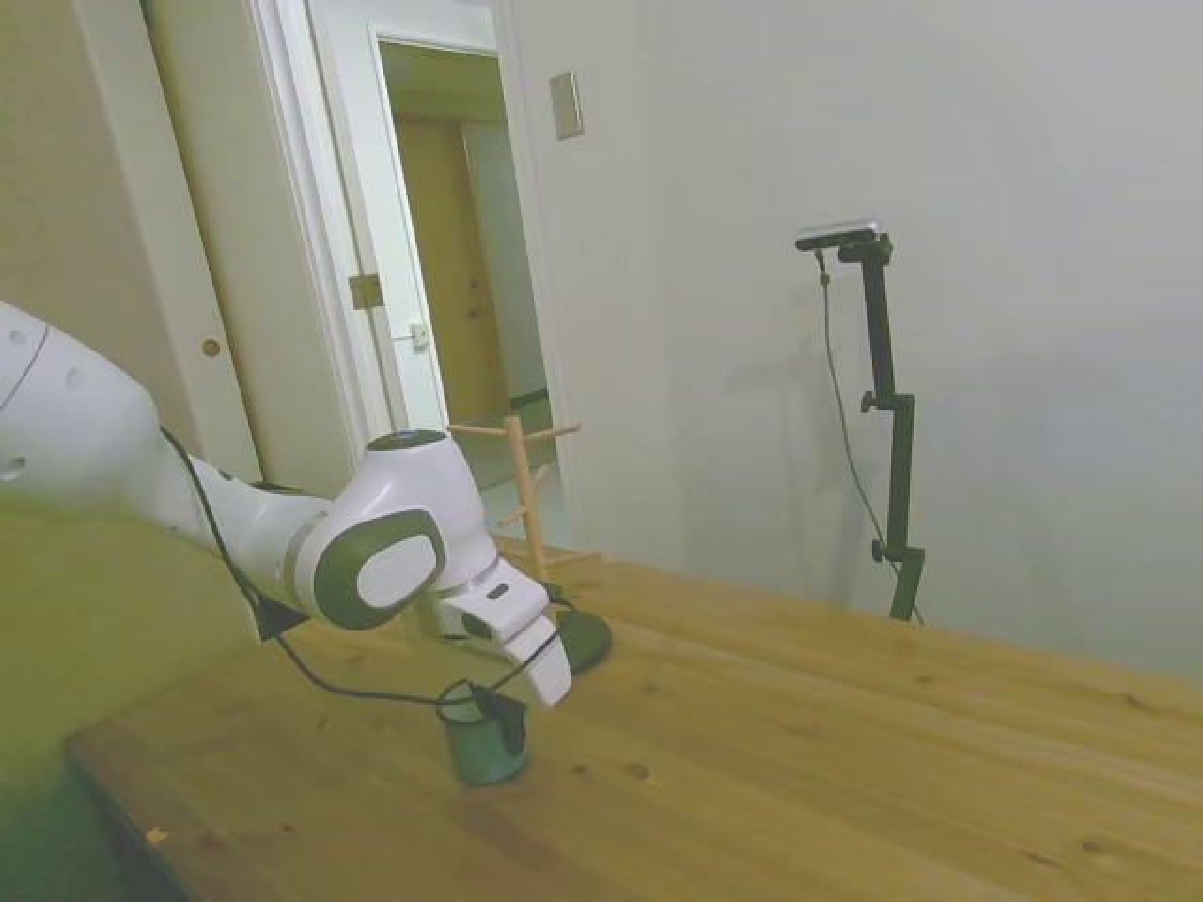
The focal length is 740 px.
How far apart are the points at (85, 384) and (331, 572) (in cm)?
20.3
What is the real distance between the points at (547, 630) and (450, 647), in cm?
12.5
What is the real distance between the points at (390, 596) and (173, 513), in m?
0.17
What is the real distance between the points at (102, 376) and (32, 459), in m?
0.06
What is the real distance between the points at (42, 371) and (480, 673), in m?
0.43
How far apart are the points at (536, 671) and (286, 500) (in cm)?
26.0
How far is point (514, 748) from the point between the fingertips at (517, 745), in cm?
1.7
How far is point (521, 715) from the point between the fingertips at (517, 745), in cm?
4.2
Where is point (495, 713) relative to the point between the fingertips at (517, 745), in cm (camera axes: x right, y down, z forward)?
-2.0, -4.1, -2.4
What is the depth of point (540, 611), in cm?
64.4
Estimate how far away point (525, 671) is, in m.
0.63
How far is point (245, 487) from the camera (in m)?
0.61
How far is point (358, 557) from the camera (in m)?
0.55
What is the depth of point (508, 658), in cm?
65.5
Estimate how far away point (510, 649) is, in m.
0.63
